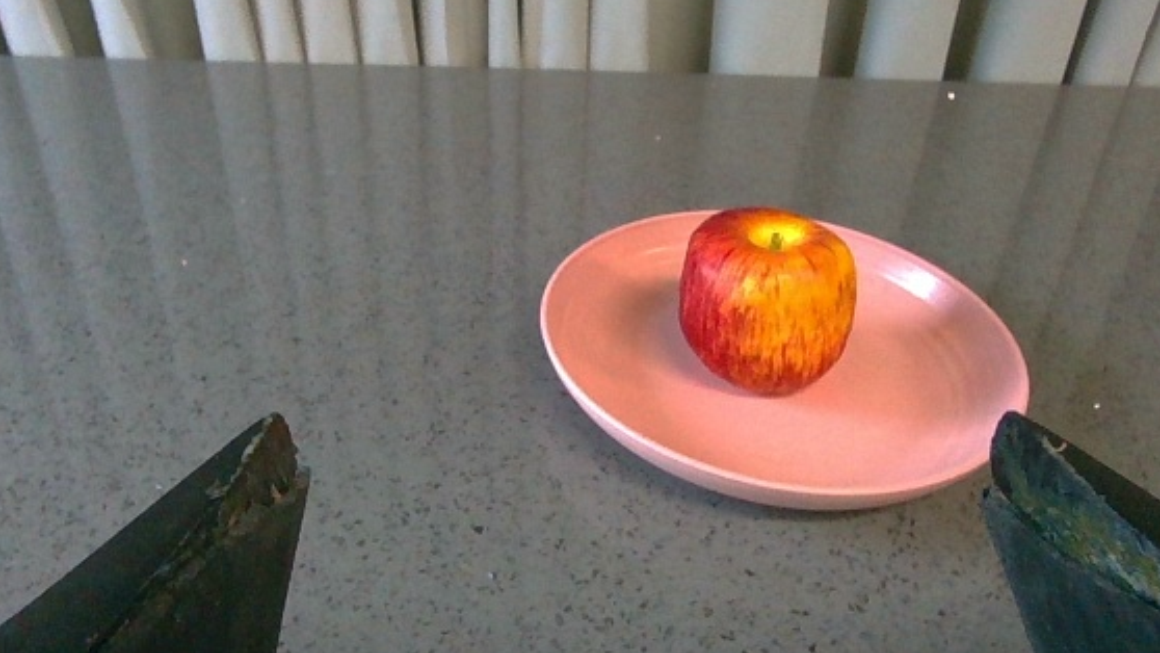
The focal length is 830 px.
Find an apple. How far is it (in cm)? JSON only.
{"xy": [770, 275], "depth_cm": 30.8}
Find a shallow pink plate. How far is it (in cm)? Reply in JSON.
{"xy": [894, 425], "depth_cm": 32.5}
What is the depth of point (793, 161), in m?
0.569
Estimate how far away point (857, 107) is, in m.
0.666
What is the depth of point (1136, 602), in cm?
7.6
